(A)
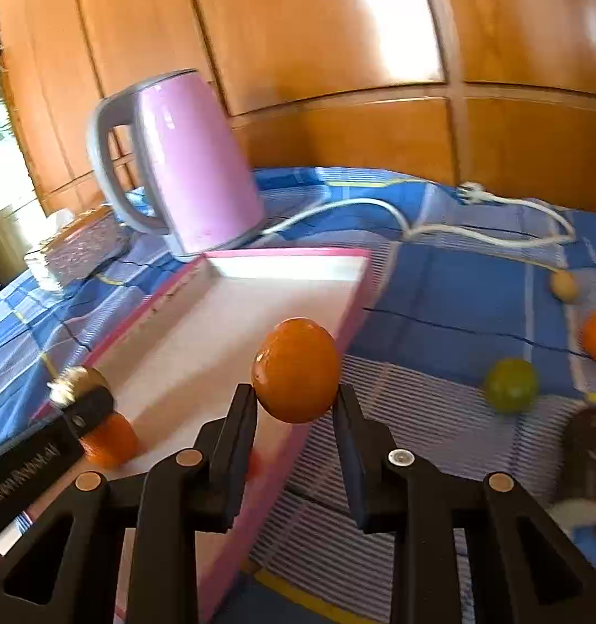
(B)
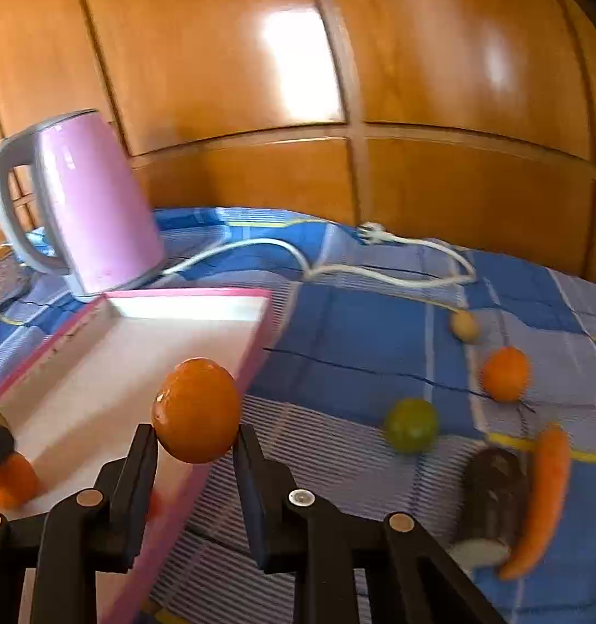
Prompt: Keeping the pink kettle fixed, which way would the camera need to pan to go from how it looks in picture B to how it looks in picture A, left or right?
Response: left

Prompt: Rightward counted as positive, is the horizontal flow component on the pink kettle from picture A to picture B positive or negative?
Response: negative

